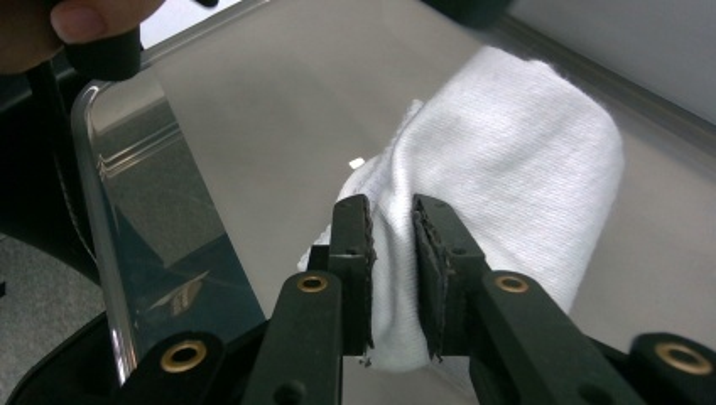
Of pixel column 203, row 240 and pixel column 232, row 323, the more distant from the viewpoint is pixel column 203, row 240.
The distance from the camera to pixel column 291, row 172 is 0.172 meters.
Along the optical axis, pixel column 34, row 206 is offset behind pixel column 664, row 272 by 0.162 meters.
